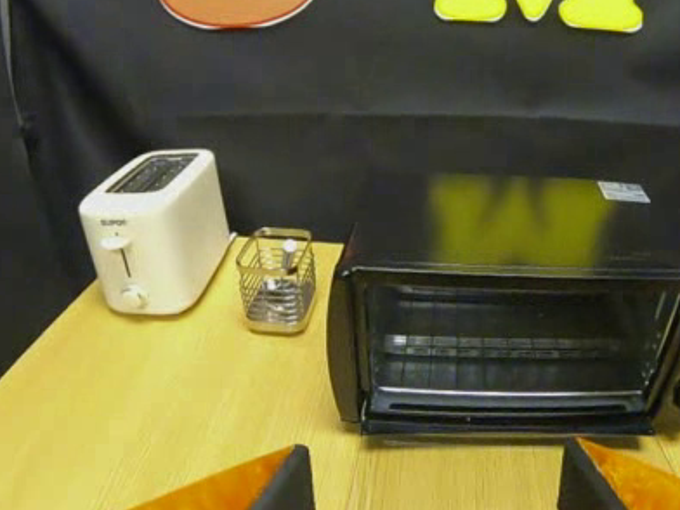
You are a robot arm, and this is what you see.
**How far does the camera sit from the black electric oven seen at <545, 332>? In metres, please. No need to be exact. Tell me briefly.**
That's 0.47 m.

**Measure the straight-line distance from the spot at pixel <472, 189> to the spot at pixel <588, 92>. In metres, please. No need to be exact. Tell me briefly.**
I'd say 0.40 m.

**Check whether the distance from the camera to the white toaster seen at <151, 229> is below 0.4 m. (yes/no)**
No

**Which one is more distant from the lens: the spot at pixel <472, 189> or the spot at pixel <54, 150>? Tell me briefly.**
I'd go with the spot at pixel <54, 150>.

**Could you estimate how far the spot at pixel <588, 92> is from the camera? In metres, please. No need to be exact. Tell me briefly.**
Estimated at 0.73 m.

